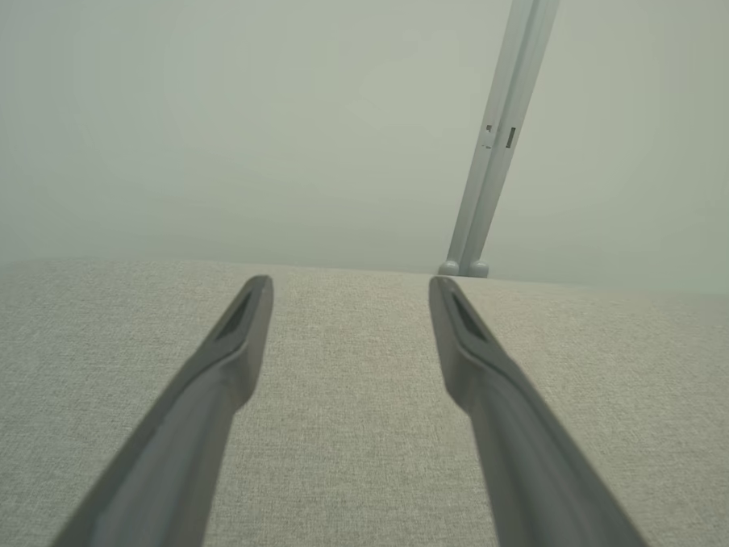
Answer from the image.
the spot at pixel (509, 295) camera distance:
44.5 centimeters.
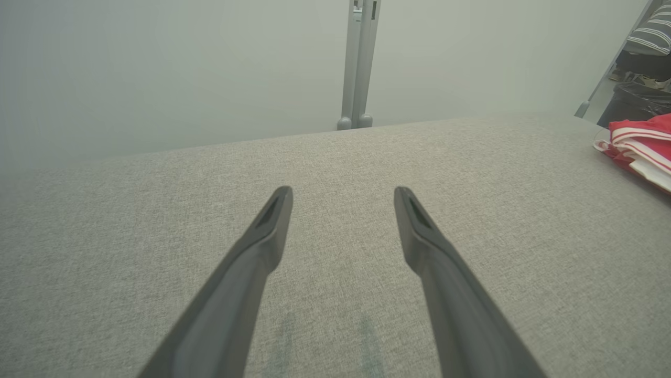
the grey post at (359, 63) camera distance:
61.0 centimeters.
